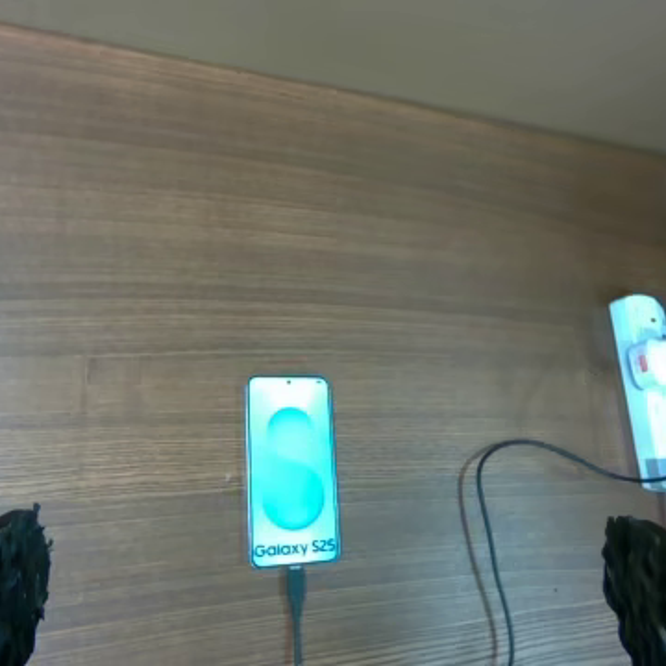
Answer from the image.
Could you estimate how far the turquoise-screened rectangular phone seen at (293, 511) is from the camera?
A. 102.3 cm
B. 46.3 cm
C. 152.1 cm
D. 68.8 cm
B. 46.3 cm
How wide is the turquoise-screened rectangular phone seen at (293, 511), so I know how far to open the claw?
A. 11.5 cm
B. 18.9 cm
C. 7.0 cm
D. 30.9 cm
C. 7.0 cm
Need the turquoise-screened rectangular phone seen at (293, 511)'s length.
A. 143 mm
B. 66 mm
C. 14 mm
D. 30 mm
A. 143 mm
